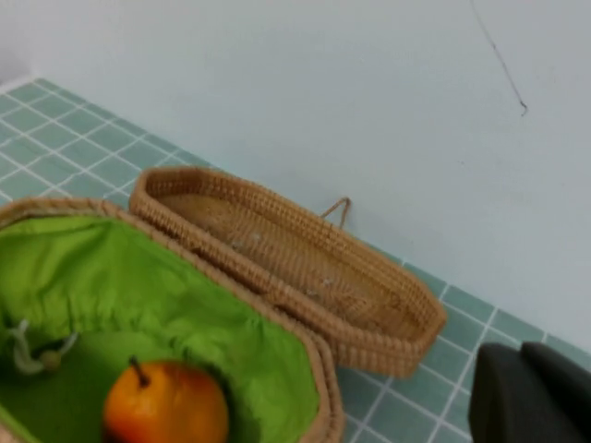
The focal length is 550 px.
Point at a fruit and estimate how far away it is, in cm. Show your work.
Location: (161, 401)
Edges: (106, 400), (224, 400)
Size in pixels = 224 - 106 = 118 px
True size ~ 6.8 cm
Distance from the camera = focal length * true size / size in pixels = 550 * 6.8 / 118 = 31.7 cm
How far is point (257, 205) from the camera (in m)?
0.487
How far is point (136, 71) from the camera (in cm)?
55.9
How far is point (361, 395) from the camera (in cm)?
40.5
